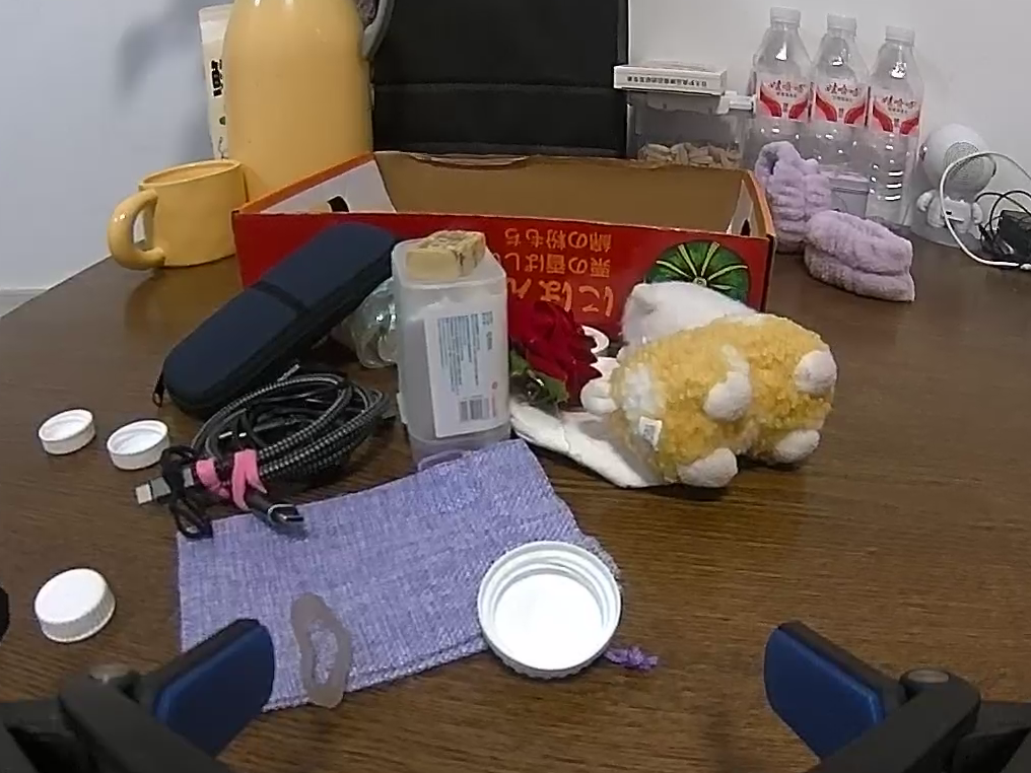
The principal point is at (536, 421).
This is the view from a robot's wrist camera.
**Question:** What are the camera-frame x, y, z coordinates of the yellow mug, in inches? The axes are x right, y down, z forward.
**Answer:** (-10.9, -8.1, 22.1)

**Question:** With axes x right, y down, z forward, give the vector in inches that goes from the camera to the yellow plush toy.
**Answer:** (2.6, -0.7, 10.7)

